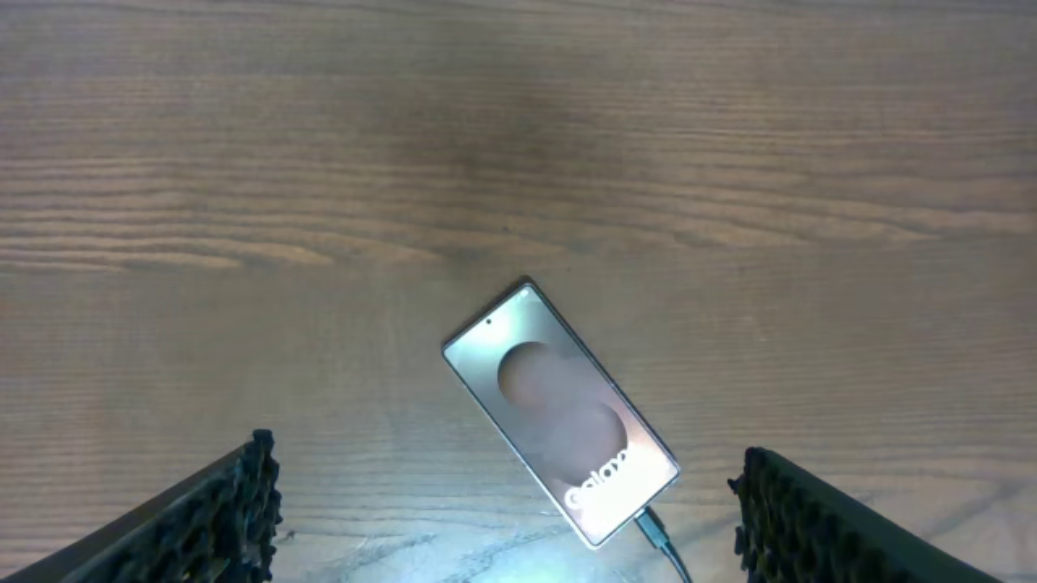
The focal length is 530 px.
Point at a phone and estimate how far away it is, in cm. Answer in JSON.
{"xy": [595, 455], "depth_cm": 34.5}
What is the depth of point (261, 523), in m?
0.088
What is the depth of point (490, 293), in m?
0.366
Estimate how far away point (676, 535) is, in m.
0.347
